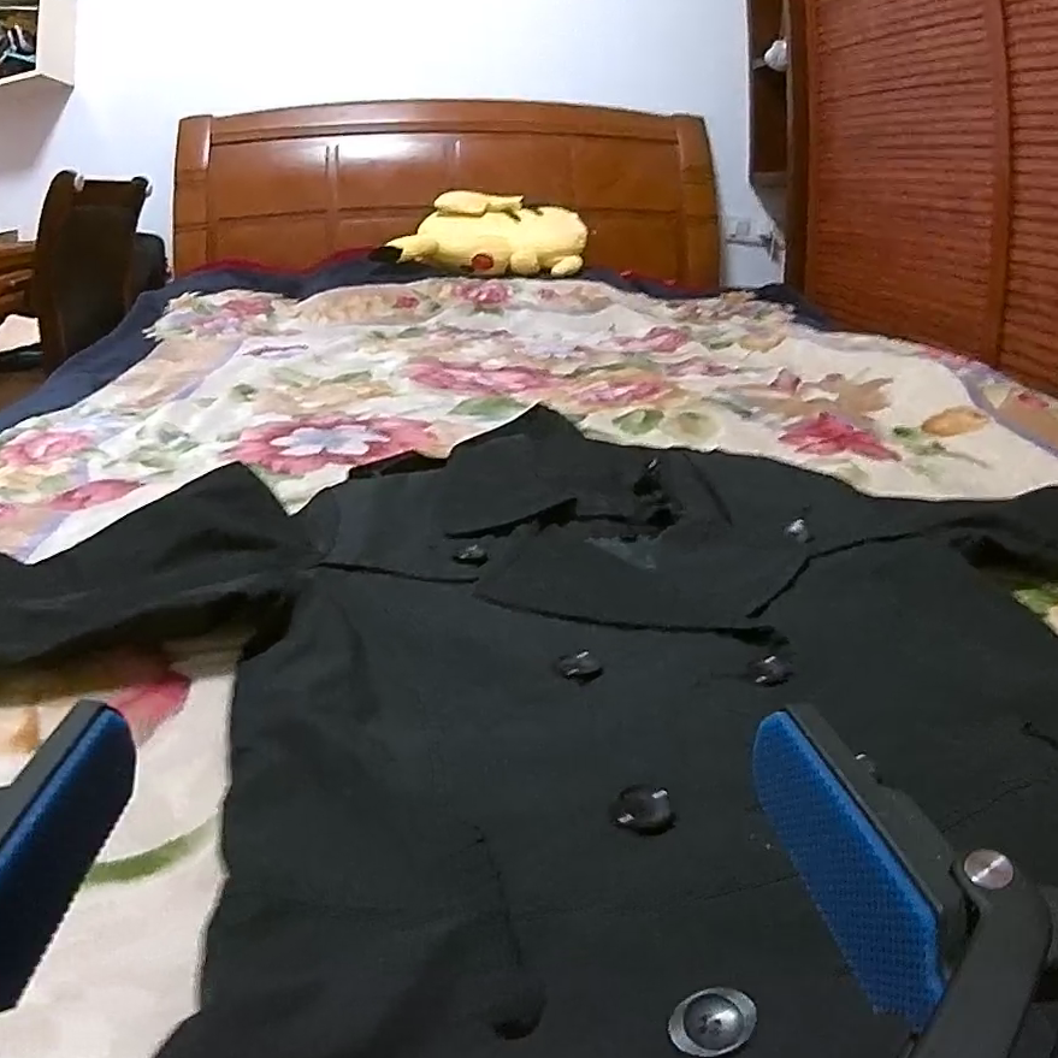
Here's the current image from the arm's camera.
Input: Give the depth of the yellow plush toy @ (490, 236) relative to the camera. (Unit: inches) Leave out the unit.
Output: 63.6
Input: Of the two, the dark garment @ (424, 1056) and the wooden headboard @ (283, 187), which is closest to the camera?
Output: dark garment
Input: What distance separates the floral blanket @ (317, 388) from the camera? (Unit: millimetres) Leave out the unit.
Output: 927
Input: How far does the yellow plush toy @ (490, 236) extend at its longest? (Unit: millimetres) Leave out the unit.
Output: 383
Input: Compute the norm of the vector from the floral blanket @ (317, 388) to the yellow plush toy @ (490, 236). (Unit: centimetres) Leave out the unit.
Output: 86.5
